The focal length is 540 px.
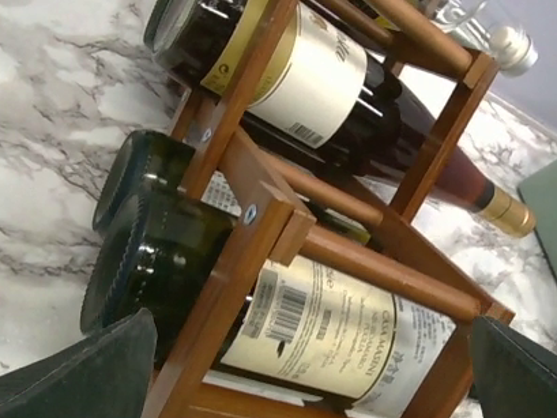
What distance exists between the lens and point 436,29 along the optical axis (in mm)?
294

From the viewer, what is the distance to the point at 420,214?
23.51 inches

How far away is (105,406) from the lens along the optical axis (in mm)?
118

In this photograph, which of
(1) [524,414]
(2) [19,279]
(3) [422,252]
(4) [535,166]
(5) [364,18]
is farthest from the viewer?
(4) [535,166]

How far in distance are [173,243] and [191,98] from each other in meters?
0.167

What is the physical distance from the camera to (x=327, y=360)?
0.239m

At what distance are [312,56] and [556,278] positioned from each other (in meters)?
0.570

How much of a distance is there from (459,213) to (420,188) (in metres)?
0.351

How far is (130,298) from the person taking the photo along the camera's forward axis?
21.2cm

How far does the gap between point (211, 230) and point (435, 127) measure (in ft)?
0.538

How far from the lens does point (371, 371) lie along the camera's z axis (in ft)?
0.816

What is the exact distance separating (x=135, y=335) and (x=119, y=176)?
18.6 cm

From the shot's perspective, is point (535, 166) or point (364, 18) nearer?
point (364, 18)

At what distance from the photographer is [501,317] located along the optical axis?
0.223 meters

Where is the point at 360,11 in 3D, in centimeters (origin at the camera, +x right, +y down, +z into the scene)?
(5.7, -13.6, 37.8)

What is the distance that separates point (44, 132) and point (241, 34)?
19.4cm

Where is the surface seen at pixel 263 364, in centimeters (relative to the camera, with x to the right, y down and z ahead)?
(-0.7, 6.8, 23.1)

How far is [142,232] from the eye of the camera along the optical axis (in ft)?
0.716

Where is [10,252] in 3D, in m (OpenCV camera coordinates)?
(-0.171, 0.029, 0.359)

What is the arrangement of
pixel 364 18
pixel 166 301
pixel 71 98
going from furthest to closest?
1. pixel 71 98
2. pixel 364 18
3. pixel 166 301

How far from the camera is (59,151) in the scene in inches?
15.87

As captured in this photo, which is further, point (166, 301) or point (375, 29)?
point (375, 29)

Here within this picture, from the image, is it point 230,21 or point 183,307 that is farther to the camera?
point 230,21
